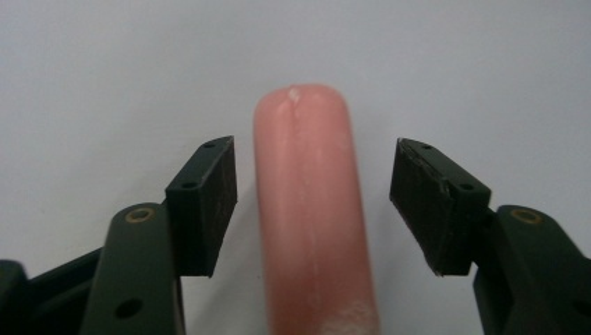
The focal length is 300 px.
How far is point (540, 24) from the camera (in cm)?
16.0
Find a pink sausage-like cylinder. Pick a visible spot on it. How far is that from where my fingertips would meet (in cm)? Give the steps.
Where the fingertips would meet: at (309, 154), depth ≈ 10.8 cm
Pink sausage-like cylinder: at (321, 300), depth ≈ 7.5 cm
Forward = object depth − fingertip depth = 7.5 − 10.8 = -3.3 cm
Right of the fingertips ≈ 0.2 cm
Down from the fingertips ≈ 3.8 cm
Total distance = √(forward² + right² + down²) = √((-3.3)² + 0.2² + 3.8²) = 5.0 cm
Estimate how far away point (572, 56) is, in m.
0.16
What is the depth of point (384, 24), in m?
0.15
